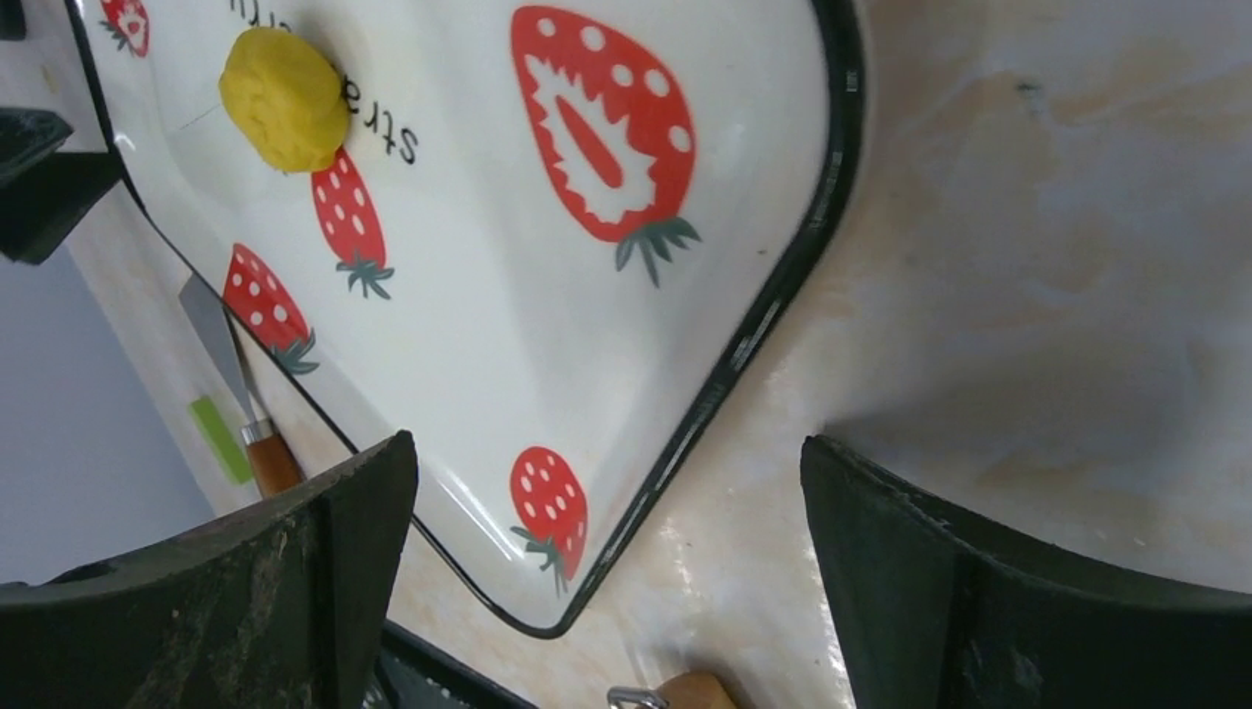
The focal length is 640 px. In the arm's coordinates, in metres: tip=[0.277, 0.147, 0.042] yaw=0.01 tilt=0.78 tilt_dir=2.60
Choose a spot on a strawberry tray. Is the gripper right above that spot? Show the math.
Strawberry tray: at (510, 287)
Where the gripper would land: (673, 402)
Error right in the picture ≈ -0.060 m
Error up in the picture ≈ 0.018 m
Picture right, in the arm's axes = (cos(yaw), sin(yaw)) = (cos(0.01), sin(0.01)) = (1.000, 0.010)
Picture up, in the arm's axes = (-sin(yaw), cos(yaw)) = (-0.010, 1.000)
Move = error right · picture right + error up · picture up = -0.060 · (1.000, 0.010) + 0.018 · (-0.010, 1.000) = (-0.060, 0.017) m
Target = tip + move = (0.277, 0.147) + (-0.060, 0.017) = (0.217, 0.164) m
Distance to move = √((-0.060)² + 0.017²) = 0.062 m
Lined up (within 0.02 m)? 0.062 ≥ 0.02, so no
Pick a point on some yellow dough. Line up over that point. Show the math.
Yellow dough: at (284, 102)
Where the gripper would land: (673, 402)
Error right in the picture ≈ -0.129 m
Error up in the picture ≈ 0.065 m
Picture right, in the arm's axes = (cos(yaw), sin(yaw)) = (cos(0.01), sin(0.01)) = (1.000, 0.010)
Picture up, in the arm's axes = (-sin(yaw), cos(yaw)) = (-0.010, 1.000)
Move = error right · picture right + error up · picture up = -0.129 · (1.000, 0.010) + 0.065 · (-0.010, 1.000) = (-0.130, 0.064) m
Target = tip + move = (0.277, 0.147) + (-0.130, 0.064) = (0.147, 0.211) m
Distance to move = √((-0.130)² + 0.064²) = 0.145 m
Lined up already (within 0.02 m)? 0.145 ≥ 0.02, so no
